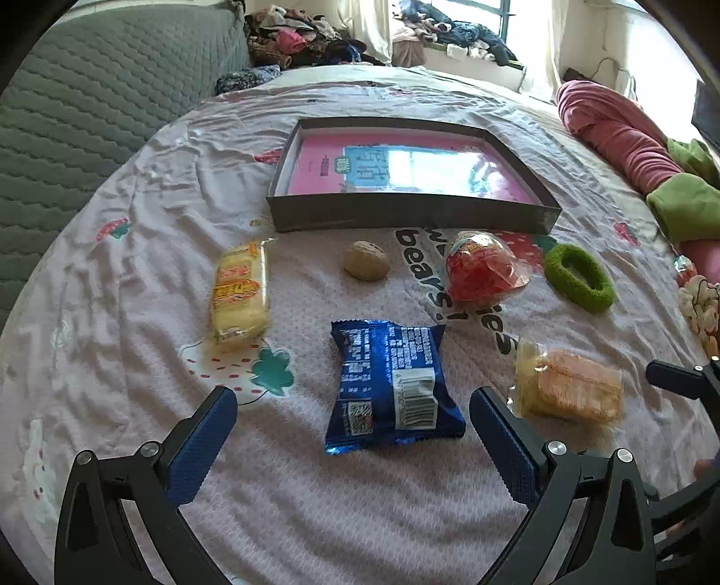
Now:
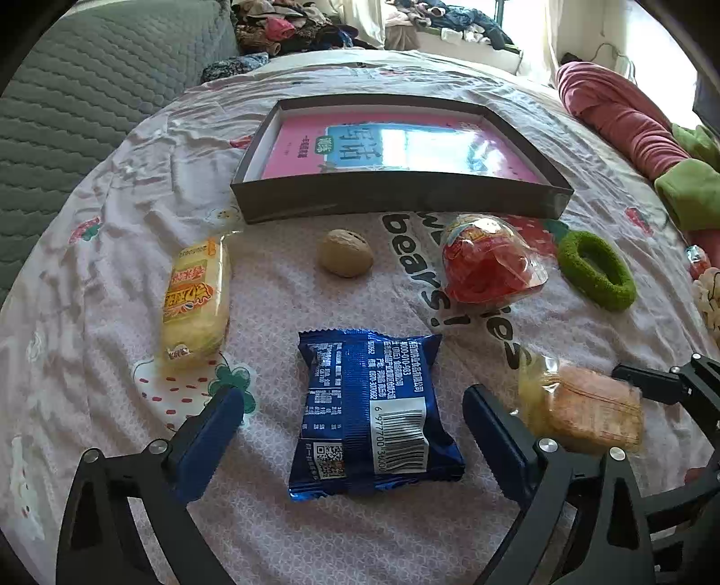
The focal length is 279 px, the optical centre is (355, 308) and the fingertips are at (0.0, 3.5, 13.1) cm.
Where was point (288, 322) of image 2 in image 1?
[320, 315]
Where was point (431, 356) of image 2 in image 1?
[437, 341]
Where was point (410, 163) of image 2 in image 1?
[419, 182]
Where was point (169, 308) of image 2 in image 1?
[219, 299]
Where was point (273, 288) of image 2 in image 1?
[306, 287]
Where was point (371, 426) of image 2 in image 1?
[393, 388]
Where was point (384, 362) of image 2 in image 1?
[402, 342]
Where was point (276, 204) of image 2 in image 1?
[303, 217]
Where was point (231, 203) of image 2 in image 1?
[262, 213]
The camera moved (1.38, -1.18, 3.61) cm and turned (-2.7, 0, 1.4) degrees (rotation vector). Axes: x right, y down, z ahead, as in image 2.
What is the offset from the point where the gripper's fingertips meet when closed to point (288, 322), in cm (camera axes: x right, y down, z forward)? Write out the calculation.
Match in image 1: (320, 315)
Lens distortion: small
Corrected for the turn = (320, 315) rotated by (2.7, 0, -1.4) degrees = (320, 303)
Disparity in x = 320 - 288 = 32 px
Pixels from centre = 320 - 355 = -35 px
Depth = (focal length * move right - pixels from centre * move ahead) / disparity = (279 * 1.38 - (-35) * 3.61) / 32 = (385.02 - (-126.35)) / 32 = 511.37 / 32 = 16.0 cm
Right of the camera = (x - centre x) * depth / focal length = (288 - 355) * 16.0 / 279 = -3.8 cm
Down from the camera = (y - centre y) * depth / focal length = (322 - 308) * 16.0 / 279 = 0.8 cm
Offset = (right, down, depth) - fingertips = (-3.8, 0.8, 16.0) - (0.0, 3.5, 13.1) = (-3.8, -2.7, 2.9) cm
Between the fingers? no
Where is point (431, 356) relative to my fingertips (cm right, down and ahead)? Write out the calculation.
Match in image 1: (437, 341)
Lens distortion: small
Corrected for the turn = (437, 341) rotated by (2.7, 0, -1.4) degrees = (437, 326)
Disparity in y = 326 - 356 = -30 px
Pixels from centre = 326 - 308 = 18 px
Depth = (focal length * move down - pixels from centre * move ahead) / disparity = (279 * (-1.18) - 18 * 3.61) / (-30) = (-329.22 - 64.98) / (-30) = -394.2 / (-30) = 13.1 cm
Right of the camera = (x - centre x) * depth / focal length = (431 - 355) * 13.1 / 279 = 3.6 cm
Down from the camera = (y - centre y) * depth / focal length = (356 - 308) * 13.1 / 279 = 2.3 cm
Offset = (right, down, depth) - fingertips = (3.6, 2.3, 13.1) - (0.0, 3.5, 13.1) = (3.6, -1.2, 0.0) cm
Between the fingers? maybe
